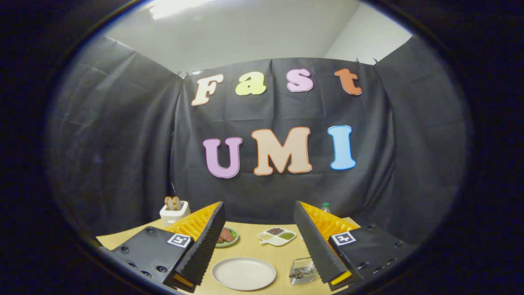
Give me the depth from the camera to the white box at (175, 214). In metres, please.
0.473 m

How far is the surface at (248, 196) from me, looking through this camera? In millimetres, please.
880 mm

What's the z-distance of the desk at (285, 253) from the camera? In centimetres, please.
42.2 cm

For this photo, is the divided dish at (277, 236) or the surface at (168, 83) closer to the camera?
the divided dish at (277, 236)

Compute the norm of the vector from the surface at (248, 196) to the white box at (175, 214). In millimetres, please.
503 mm

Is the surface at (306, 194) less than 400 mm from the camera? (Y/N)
N

